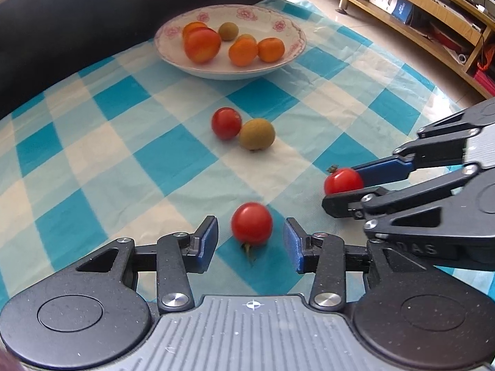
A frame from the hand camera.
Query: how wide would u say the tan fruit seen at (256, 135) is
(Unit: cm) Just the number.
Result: 2.9
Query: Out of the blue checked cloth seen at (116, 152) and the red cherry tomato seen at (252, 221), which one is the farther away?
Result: blue checked cloth
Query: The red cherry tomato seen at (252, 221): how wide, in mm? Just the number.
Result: 25
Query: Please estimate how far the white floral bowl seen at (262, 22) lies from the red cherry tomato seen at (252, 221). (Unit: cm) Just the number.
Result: 27.7
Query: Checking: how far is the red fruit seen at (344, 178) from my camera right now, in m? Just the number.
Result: 0.159
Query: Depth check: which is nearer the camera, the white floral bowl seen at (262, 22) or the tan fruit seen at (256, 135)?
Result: tan fruit
